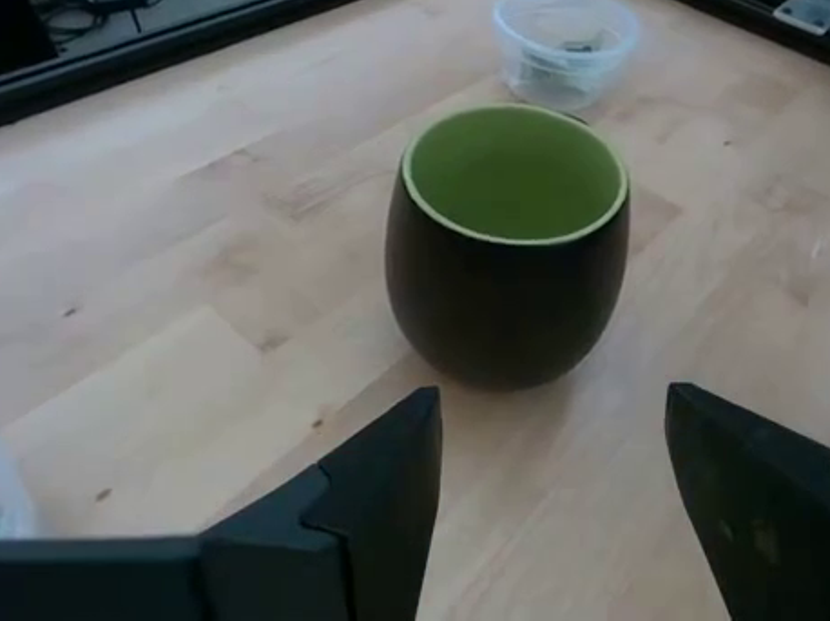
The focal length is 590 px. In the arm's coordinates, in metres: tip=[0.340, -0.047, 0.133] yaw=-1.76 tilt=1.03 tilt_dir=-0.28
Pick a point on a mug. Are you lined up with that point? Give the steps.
Mug: pixel (510, 203)
Going straight down, the gripper lands at: (464, 590)
Offset right in the image ≈ 0.008 m
Offset up in the image ≈ 0.148 m
Image right, in the arm's axes = (cos(yaw), sin(yaw)) = (cos(-1.76), sin(-1.76)) = (-0.188, -0.982)
Image up, in the arm's axes = (-sin(yaw), cos(yaw)) = (0.982, -0.188)
Move = offset right * image right + offset up * image up = 0.008 * (-0.188, -0.982) + 0.148 * (0.982, -0.188) = (0.144, -0.036) m
Target = tip + move = (0.340, -0.047) + (0.144, -0.036) = (0.484, -0.083) m
Length of the move = sqrt(0.144^2 + (-0.036)^2) = 0.148 m
Lined up (within 0.02 m)? 0.148 >= 0.02, so no
